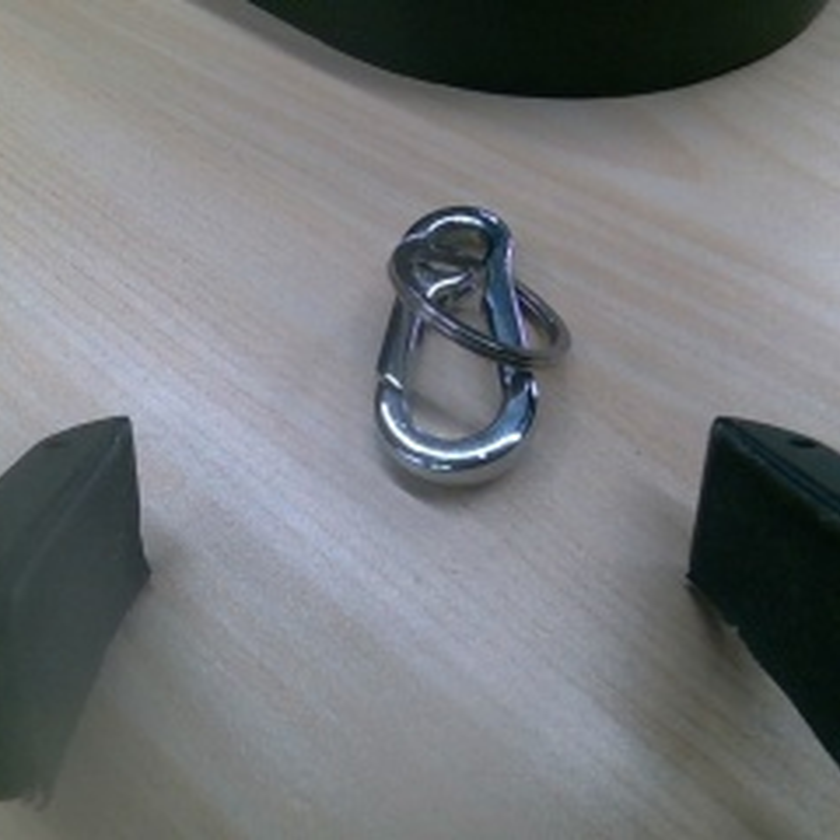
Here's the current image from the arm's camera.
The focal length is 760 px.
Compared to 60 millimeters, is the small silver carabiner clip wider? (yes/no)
no
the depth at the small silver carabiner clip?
128 millimeters
